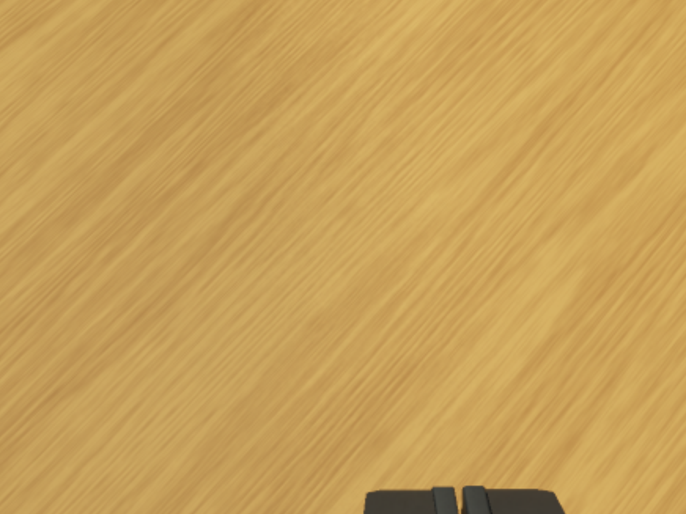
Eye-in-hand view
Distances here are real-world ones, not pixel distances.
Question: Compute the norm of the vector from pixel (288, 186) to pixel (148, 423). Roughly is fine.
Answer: around 4 inches

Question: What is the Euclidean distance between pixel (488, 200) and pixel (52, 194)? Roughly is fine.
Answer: around 6 inches

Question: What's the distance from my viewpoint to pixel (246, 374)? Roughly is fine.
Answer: around 11 inches

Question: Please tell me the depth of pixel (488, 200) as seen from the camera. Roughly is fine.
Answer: around 11 inches

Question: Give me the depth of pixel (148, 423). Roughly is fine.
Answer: around 11 inches

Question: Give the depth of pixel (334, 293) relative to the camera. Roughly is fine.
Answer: around 11 inches

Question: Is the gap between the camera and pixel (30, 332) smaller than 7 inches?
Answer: no

